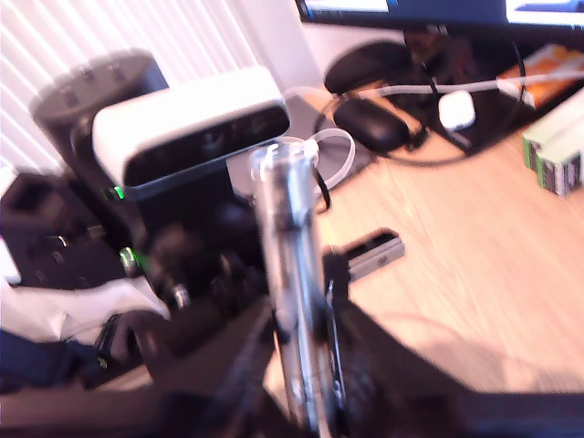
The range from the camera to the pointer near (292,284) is 110 millimetres.
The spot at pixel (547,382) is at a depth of 355 millimetres.
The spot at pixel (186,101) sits 153 millimetres from the camera.
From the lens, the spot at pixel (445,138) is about 609 millimetres away.
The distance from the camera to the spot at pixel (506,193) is 505 millimetres.
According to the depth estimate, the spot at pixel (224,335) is 101 millimetres from the camera.
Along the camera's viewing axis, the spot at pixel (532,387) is 357 millimetres out.
